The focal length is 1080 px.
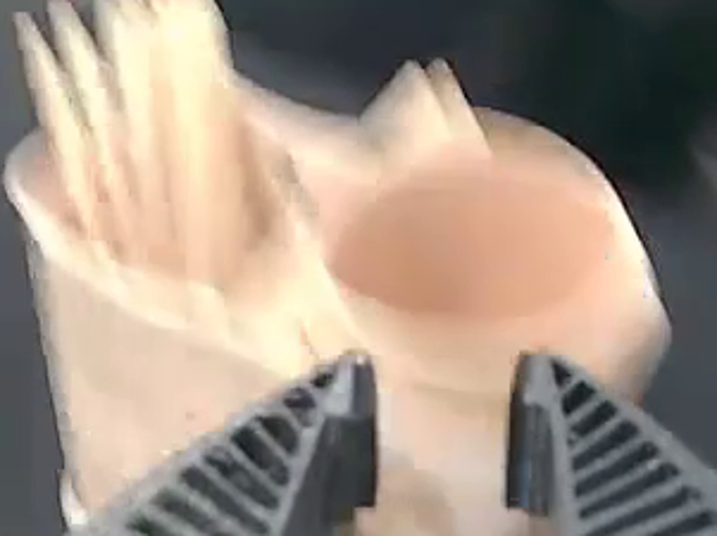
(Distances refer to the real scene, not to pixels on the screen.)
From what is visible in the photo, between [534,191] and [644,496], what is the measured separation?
183 mm

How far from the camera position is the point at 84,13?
55.0cm

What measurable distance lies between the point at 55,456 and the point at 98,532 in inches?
11.94

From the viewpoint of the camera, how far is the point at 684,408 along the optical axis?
449mm

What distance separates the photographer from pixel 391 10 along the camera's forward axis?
2.989 ft

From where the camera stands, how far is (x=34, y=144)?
485 millimetres

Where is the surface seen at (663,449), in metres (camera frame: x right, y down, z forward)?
(0.029, 0.017, 0.104)

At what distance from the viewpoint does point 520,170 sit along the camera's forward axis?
0.278m

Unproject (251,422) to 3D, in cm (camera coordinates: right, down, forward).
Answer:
(-1.1, 1.6, 11.7)

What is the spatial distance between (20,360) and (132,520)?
32.8 centimetres

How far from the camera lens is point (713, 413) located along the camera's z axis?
0.446 m

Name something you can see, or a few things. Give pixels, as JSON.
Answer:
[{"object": "cups", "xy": [477, 265]}]

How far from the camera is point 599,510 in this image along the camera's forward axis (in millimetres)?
101

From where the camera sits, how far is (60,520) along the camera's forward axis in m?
0.372
